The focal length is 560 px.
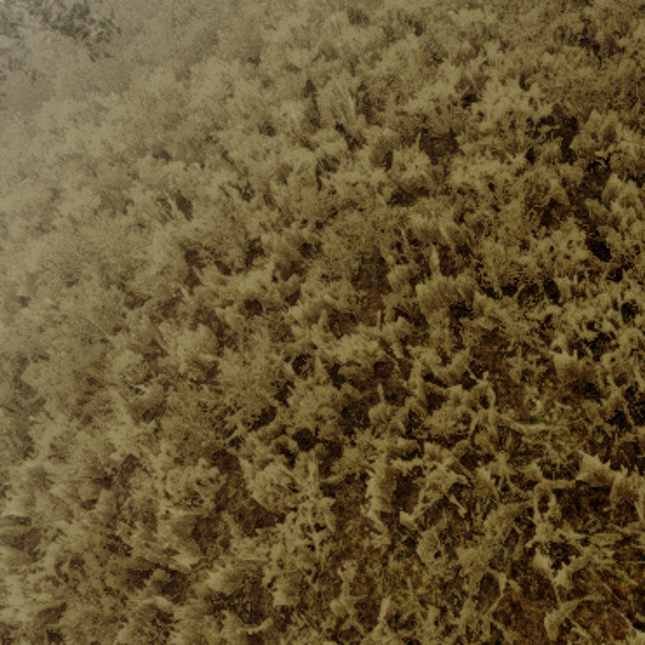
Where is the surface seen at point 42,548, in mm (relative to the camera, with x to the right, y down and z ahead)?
(-2515, 1998, 5418)

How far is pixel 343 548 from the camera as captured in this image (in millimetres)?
4261

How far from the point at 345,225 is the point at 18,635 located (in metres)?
4.19

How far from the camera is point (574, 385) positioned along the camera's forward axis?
4.11 m

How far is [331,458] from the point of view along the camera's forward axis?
15.2 ft

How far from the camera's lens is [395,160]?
5.59 meters

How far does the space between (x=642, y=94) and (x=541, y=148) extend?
949 millimetres

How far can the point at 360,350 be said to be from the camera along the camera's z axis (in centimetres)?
466

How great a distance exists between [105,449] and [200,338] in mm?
1305

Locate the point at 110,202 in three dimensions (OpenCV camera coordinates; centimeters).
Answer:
(-298, -173, 783)

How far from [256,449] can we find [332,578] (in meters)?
1.08

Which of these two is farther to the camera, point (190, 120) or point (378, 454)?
point (190, 120)

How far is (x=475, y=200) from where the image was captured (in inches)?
200

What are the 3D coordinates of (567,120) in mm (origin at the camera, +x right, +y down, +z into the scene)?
(2459, -2028, 5267)

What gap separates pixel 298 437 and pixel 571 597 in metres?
2.27

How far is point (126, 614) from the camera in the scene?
453cm

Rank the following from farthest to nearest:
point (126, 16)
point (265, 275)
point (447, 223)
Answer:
point (126, 16) > point (265, 275) > point (447, 223)

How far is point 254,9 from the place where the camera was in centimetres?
838

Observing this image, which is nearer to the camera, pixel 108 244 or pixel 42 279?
pixel 108 244

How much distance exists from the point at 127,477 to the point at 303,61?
573 cm

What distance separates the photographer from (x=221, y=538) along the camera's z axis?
473cm

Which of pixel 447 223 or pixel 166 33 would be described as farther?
pixel 166 33

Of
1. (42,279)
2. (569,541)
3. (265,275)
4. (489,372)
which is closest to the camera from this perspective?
(569,541)
